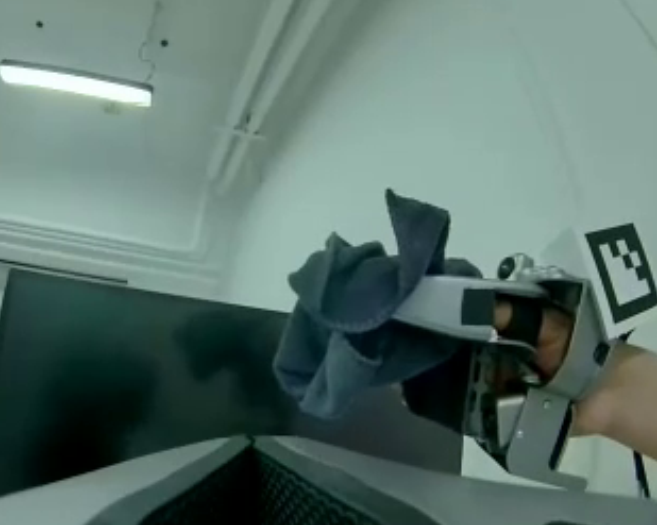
[request] Which of these is closer to the viewer: the cloth at (351, 317) or the monitor at (120, 381)?
[reply] The cloth
[request] Depth of the spot at pixel (275, 232) from the viewer?
[reply] 93.4 inches
[request] Distance of the spot at pixel (39, 330) relative to the monitor at (120, 381)?
[reply] 3.3 inches
[request] does the camera sit more than 3.7 inches from the spot at pixel (39, 330)
(Y/N)
[reply] Y
[request] Tell me the distance from the viewpoint to the spot at pixel (424, 449).
[reply] 16.3 inches
[request] How far off is the spot at pixel (11, 332) from whoever took this picture?
[reply] 7.1 inches
[request] How far does the camera sit from the spot at pixel (358, 185)?
[reply] 58.6 inches
